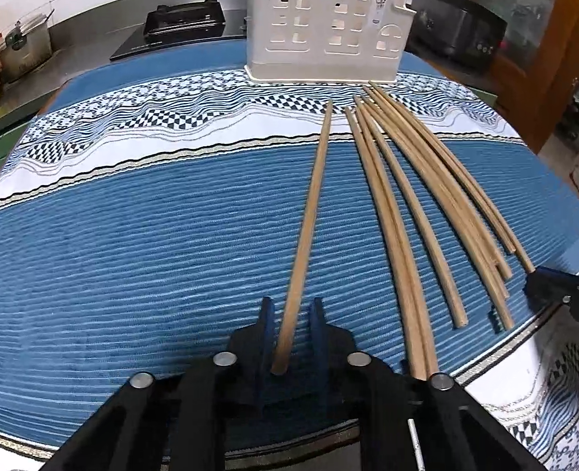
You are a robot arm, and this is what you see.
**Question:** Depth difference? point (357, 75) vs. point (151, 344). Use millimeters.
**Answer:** 171 millimetres

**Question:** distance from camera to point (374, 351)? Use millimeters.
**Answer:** 117 millimetres

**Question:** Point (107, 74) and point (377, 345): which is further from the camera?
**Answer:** Point (107, 74)

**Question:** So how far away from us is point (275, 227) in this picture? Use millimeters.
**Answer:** 154 millimetres

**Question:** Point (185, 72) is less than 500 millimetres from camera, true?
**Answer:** Yes

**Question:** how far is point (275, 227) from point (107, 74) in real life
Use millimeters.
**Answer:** 397 millimetres

